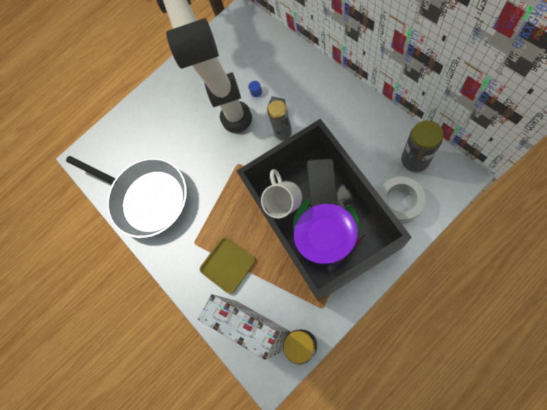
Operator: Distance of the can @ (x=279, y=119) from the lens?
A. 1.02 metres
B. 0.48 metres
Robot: A
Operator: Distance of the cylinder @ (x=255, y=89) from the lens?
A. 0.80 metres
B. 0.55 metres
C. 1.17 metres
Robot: C
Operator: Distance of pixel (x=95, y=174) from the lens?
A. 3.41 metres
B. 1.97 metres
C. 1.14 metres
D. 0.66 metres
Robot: C
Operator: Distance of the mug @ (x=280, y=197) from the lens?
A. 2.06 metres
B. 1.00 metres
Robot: B
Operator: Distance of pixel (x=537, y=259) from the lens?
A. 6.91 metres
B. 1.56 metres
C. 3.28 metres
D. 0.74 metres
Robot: B
